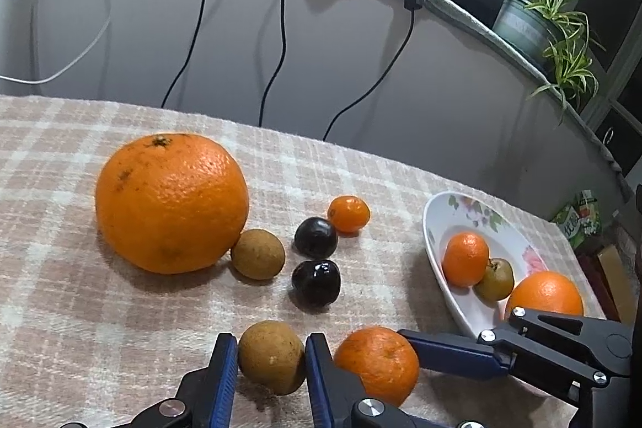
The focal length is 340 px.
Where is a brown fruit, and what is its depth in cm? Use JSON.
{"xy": [270, 348], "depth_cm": 11.9}
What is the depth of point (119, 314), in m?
0.138
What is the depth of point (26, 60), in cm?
30.0
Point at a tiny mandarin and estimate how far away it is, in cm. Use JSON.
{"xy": [466, 256], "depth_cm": 19.9}
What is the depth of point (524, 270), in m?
0.246
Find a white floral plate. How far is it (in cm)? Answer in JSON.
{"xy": [450, 212], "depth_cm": 24.3}
